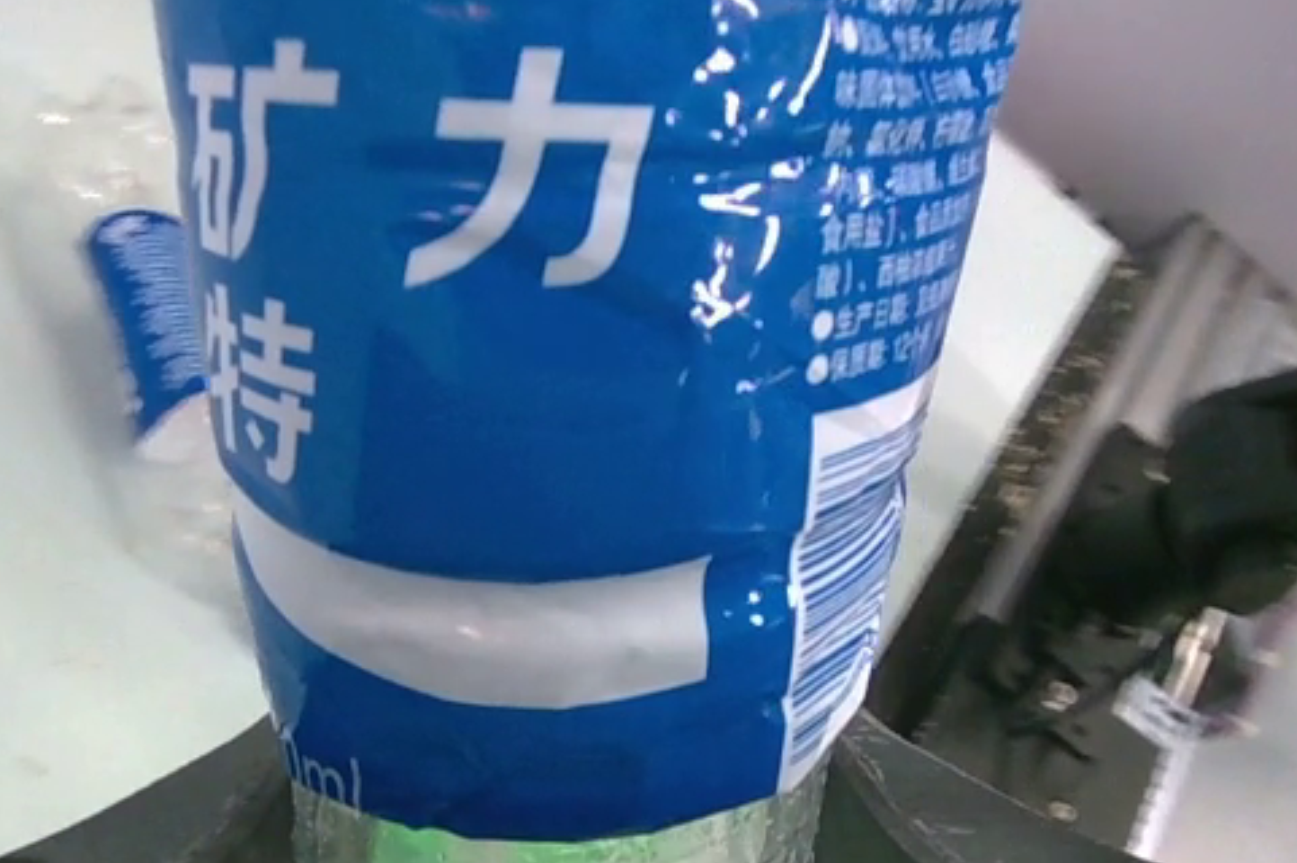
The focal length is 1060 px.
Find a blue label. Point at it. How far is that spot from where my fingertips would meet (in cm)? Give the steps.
Where the fingertips would meet: at (573, 673), depth ≈ 14.9 cm
Blue label: at (581, 200), depth ≈ 6.7 cm
Ahead = object depth - fingertip depth = 6.7 - 14.9 = -8.2 cm
Right of the fingertips ≈ 0.2 cm
Down from the fingertips ≈ -4.0 cm
Total distance = √(ahead² + right² + down²) = √((-8.2)² + 0.2² + (-4.0)²) = 9.1 cm
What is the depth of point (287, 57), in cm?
6.6
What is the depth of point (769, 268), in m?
0.07
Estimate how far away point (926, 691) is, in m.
0.50
